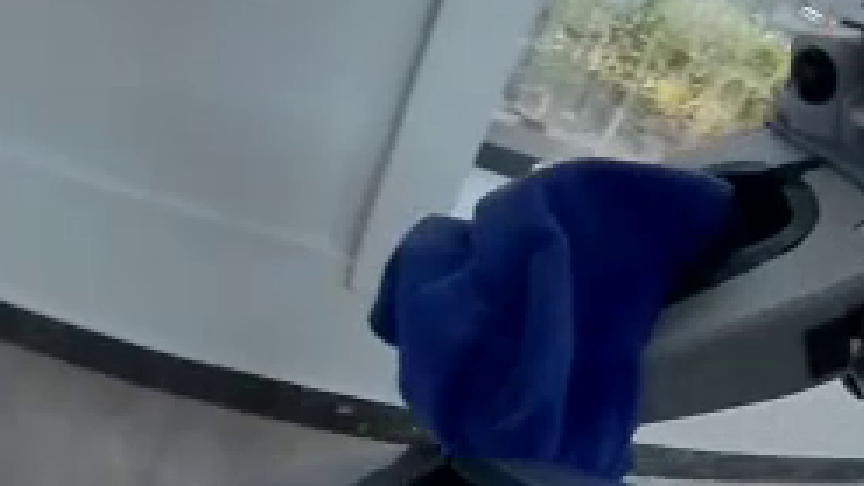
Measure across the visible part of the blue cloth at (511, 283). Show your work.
Physical span ≈ 6.2 cm
Opposite edges: (407, 237), (644, 342)
Span in pixels = √((644 − 407)² + (342 − 237)²) = 259 px
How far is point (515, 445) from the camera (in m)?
0.10
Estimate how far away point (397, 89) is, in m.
0.57
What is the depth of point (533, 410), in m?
0.10
